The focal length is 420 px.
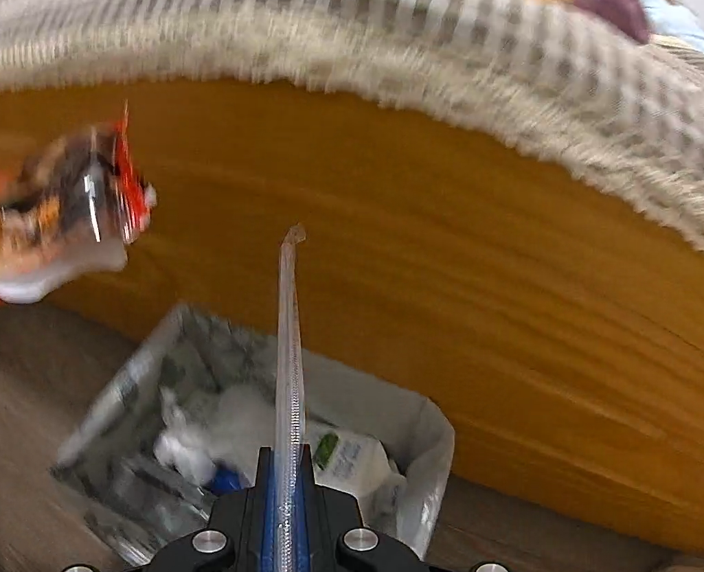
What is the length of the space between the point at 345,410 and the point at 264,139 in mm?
234

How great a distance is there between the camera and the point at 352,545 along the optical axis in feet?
0.232

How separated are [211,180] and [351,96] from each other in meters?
0.107

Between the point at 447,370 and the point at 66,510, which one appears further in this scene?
the point at 66,510

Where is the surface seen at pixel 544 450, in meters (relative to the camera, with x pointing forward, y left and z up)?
(0.304, -0.163, -0.127)

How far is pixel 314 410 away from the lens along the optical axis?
0.365 m

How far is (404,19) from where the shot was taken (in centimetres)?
15.4

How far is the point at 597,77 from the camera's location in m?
0.142

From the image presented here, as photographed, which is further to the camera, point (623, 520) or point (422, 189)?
point (623, 520)

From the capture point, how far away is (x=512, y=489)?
1.209 ft

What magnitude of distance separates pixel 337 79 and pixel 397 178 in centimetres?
5.4

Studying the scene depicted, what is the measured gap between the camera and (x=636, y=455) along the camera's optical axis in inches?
10.26

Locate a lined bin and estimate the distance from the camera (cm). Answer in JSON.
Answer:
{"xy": [415, 439], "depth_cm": 32.8}

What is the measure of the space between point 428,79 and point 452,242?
0.273ft

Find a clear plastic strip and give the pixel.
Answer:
(288, 377)

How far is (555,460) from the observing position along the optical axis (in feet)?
0.999

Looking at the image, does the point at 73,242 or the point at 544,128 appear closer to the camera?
the point at 73,242

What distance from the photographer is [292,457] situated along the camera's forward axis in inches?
3.88

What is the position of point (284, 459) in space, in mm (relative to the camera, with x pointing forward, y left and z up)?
(97, 16, -43)
